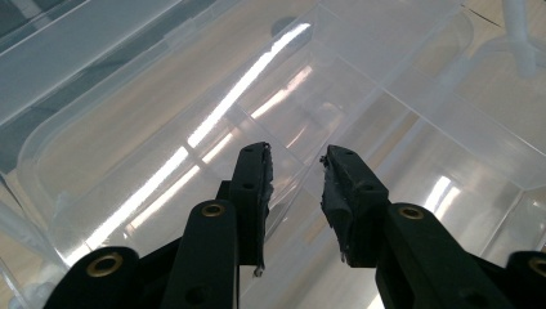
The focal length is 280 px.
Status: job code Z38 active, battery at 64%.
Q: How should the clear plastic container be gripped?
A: Grip it gently by the rim so the thin-looking plastic doesn't crack or bend.
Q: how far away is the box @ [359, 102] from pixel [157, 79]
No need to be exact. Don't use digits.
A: two hundred twenty millimetres
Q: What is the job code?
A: The job code is Z38.
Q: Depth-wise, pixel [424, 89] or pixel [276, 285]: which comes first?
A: pixel [276, 285]
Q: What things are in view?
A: Clear plastic containers, black gripper fingers, a tan surface.
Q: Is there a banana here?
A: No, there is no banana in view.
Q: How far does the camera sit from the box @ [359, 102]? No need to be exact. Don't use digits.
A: two hundred ninety-seven millimetres
